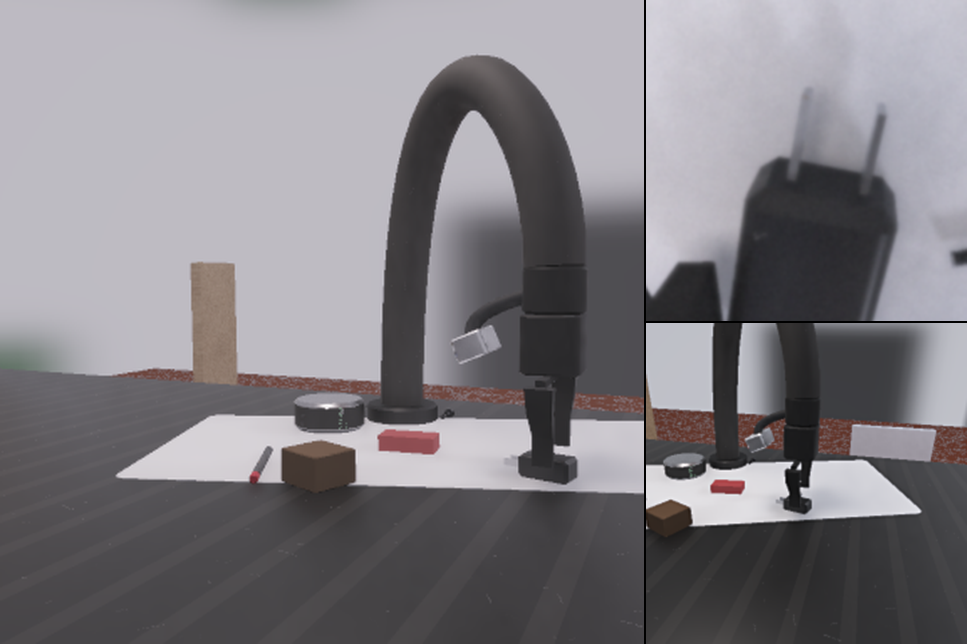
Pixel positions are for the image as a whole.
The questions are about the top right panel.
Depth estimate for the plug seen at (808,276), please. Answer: 10 cm
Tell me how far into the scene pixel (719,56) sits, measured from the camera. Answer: 10 cm
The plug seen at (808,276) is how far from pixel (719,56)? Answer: 4 cm
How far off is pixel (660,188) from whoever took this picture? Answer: 11 cm
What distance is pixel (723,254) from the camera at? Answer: 12 cm
